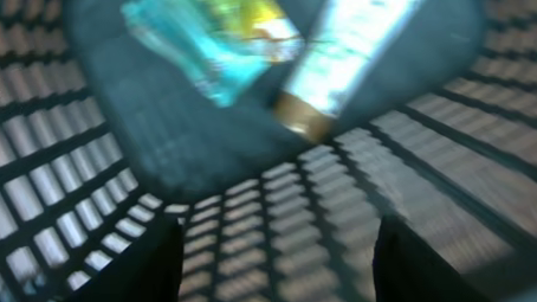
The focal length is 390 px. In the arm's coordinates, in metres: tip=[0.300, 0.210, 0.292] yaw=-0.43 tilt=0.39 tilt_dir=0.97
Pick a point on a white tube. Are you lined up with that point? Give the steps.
White tube: at (367, 5)
Spot straight below the gripper: (251, 114)
Gap right in the picture ≈ 0.098 m
Gap up in the picture ≈ 0.099 m
Picture right, in the arm's axes = (cos(yaw), sin(yaw)) = (cos(-0.43), sin(-0.43)) = (0.909, -0.417)
Picture up, in the arm's axes = (-sin(yaw), cos(yaw)) = (0.417, 0.909)
Move = gap right × picture right + gap up × picture up = 0.098 × (0.909, -0.417) + 0.099 × (0.417, 0.909) = (0.130, 0.049) m
Target = tip + move = (0.300, 0.210) + (0.130, 0.049) = (0.430, 0.259) m
Distance to move = √(0.130² + 0.049²) = 0.139 m
Lined up (within 0.02 m)? 0.139 ≥ 0.02, so no
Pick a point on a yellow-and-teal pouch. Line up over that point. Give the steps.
Yellow-and-teal pouch: at (207, 5)
Spot straight below the gripper: (251, 114)
Gap right in the picture ≈ -0.036 m
Gap up in the picture ≈ 0.091 m
Picture right, in the arm's axes = (cos(yaw), sin(yaw)) = (cos(-0.43), sin(-0.43)) = (0.909, -0.417)
Picture up, in the arm's axes = (-sin(yaw), cos(yaw)) = (0.417, 0.909)
Move = gap right × picture right + gap up × picture up = -0.036 × (0.909, -0.417) + 0.091 × (0.417, 0.909) = (0.005, 0.098) m
Target = tip + move = (0.300, 0.210) + (0.005, 0.098) = (0.305, 0.308) m
Distance to move = √(0.005² + 0.098²) = 0.098 m
Lined up already (within 0.02 m)? 0.098 ≥ 0.02, so no
